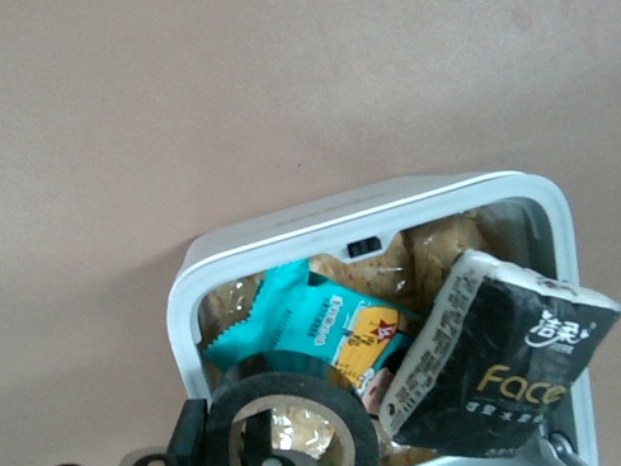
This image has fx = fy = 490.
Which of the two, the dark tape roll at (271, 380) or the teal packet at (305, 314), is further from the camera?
My answer is the teal packet.

